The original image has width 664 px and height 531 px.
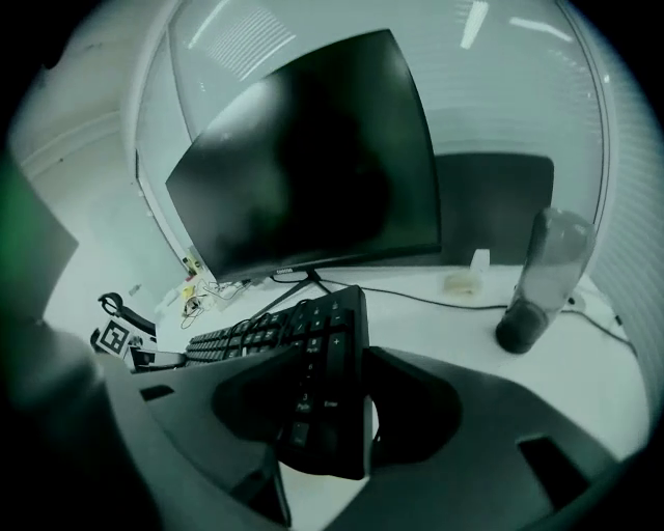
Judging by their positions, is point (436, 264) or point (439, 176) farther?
point (436, 264)

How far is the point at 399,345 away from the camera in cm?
22.7

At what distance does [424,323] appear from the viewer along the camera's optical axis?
0.241 m

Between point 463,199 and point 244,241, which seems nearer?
point 463,199

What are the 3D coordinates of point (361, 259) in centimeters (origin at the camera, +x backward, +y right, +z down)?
(-26.6, 4.8, -1.2)

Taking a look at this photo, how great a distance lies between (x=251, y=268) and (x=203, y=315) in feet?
1.371

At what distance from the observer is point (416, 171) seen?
0.576 ft

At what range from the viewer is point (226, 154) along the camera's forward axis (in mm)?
219

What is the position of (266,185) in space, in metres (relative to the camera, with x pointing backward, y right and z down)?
(-0.238, -0.115, -0.139)

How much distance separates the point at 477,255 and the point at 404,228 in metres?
0.199

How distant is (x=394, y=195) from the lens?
20.1 centimetres

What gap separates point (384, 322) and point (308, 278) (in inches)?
9.54

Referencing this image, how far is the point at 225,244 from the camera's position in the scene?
1.119 feet

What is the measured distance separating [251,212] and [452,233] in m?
0.400

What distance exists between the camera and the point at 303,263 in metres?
0.304

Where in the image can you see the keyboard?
(323, 346)

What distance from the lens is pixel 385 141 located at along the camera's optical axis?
166mm

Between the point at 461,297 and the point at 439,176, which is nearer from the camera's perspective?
the point at 439,176
